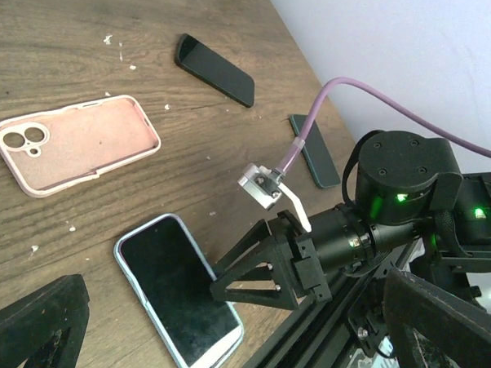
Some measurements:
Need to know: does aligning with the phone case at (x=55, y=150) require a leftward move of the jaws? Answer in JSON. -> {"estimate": true}
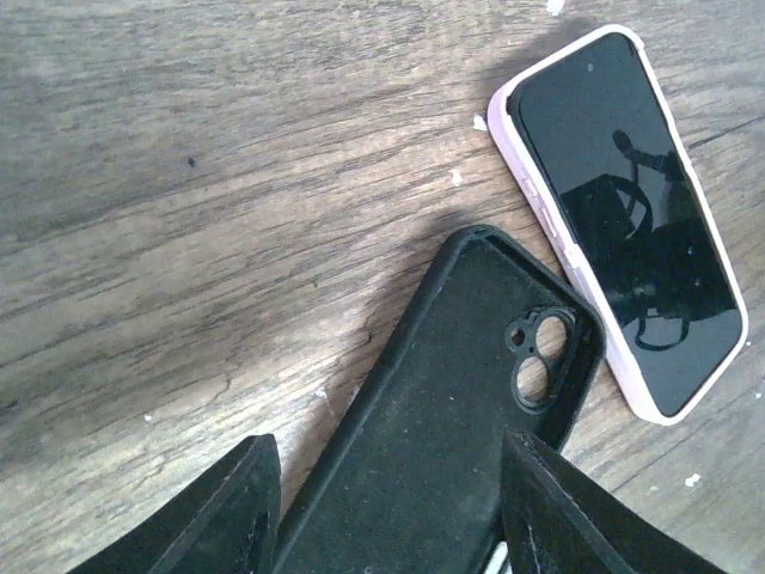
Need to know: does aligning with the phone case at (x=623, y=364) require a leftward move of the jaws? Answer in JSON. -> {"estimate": false}
